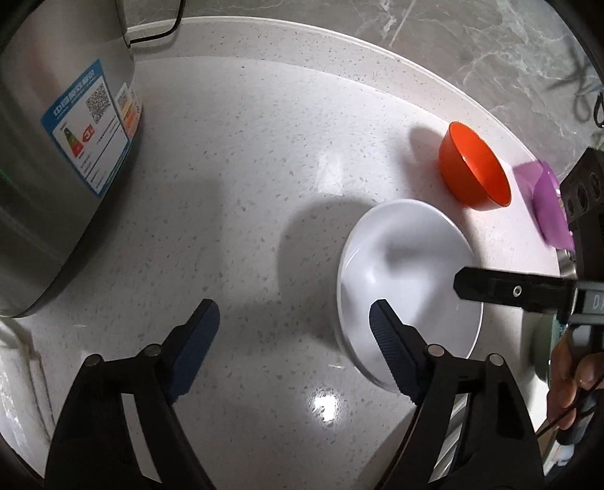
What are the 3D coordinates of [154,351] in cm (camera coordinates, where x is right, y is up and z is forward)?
(-5.3, -3.9, 6.7)

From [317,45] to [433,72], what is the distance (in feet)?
0.565

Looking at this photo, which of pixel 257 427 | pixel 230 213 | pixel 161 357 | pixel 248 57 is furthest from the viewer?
pixel 248 57

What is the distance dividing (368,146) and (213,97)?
161mm

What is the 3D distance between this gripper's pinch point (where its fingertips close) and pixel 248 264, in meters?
0.040

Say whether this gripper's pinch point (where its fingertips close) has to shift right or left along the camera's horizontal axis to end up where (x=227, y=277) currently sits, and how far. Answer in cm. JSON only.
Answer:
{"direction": "left", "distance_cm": 4.3}

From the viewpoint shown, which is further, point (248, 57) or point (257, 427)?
point (248, 57)

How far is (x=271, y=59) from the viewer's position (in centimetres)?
22.4

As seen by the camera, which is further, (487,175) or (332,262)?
(487,175)

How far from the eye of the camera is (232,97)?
19.0 centimetres

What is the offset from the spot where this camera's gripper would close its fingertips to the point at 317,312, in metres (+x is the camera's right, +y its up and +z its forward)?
(0.012, -0.008, 0.012)

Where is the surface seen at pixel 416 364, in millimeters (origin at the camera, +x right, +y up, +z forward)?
(39, -40, 63)

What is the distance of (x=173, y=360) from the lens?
6.5 cm

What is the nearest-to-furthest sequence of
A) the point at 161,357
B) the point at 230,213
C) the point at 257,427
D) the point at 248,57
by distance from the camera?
the point at 161,357 → the point at 257,427 → the point at 230,213 → the point at 248,57

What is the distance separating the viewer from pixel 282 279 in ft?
0.476

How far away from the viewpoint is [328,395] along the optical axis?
12.5cm

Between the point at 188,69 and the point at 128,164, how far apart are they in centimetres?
15.2

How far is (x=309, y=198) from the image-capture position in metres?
0.170

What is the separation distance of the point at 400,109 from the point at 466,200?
0.155 m

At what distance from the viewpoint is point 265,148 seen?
17.6cm

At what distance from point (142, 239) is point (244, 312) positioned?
0.273 ft

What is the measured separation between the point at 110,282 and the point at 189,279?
0.195 ft

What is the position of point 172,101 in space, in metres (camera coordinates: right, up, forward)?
(-0.125, 0.141, 0.173)

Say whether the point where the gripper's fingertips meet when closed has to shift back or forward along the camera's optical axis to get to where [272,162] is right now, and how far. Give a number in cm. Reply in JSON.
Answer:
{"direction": "forward", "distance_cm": 4.2}

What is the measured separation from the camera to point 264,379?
12.1 cm

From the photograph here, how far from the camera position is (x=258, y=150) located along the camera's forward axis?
0.174m
